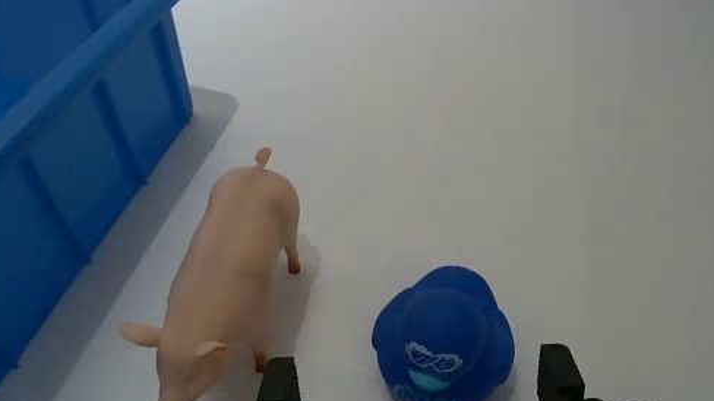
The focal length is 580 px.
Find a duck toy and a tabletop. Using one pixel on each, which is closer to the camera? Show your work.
Duck toy: pixel (439, 347), depth ≈ 16.4 cm
Tabletop: pixel (637, 120), depth ≈ 31.1 cm
Compare the depths: 16.4 < 31.1
Closer: duck toy
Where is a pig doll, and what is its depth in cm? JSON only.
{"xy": [221, 287], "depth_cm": 16.8}
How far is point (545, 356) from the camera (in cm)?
16.7
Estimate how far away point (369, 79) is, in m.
0.327
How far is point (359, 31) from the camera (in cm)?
36.4
